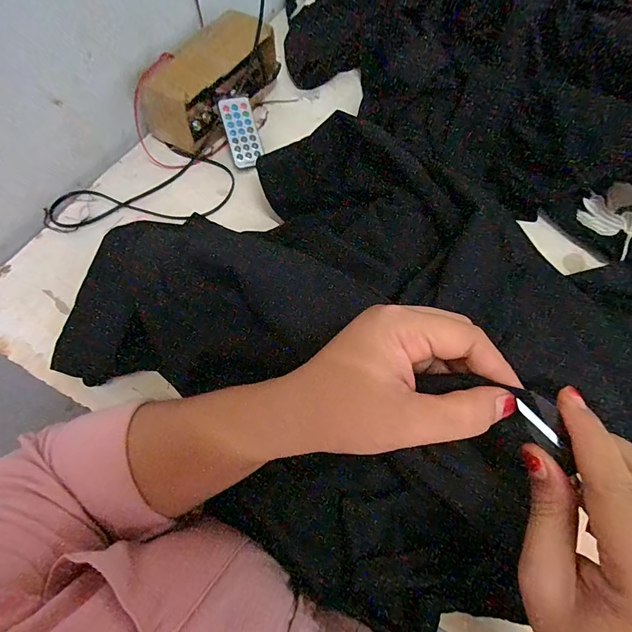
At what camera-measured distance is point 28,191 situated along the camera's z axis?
411 millimetres

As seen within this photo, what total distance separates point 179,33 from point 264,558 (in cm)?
56.6

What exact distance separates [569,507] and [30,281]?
0.483m

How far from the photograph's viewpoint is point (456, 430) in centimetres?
17.3

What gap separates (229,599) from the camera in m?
0.213

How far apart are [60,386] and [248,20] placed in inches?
18.12

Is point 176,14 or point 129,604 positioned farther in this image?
point 176,14

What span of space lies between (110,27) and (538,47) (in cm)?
47.7

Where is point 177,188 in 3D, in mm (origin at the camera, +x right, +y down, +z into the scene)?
(-164, -152, 462)

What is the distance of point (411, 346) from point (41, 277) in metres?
0.403

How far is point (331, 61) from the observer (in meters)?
0.556

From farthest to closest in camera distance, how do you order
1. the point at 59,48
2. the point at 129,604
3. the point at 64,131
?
the point at 64,131 > the point at 59,48 > the point at 129,604

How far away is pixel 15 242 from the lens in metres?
0.417

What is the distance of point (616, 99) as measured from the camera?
1.415 ft

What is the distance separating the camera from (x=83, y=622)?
0.176m

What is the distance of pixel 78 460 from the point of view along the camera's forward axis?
0.249 m

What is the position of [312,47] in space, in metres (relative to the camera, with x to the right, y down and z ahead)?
(-0.005, -0.392, 0.567)

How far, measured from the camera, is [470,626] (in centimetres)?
28.7

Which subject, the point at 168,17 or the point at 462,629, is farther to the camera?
the point at 168,17

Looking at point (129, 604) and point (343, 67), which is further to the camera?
point (343, 67)

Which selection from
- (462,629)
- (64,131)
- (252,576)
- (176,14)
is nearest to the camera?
(252,576)

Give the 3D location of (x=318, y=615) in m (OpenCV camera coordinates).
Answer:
(0.002, 0.197, 0.258)

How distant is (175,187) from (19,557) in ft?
1.258
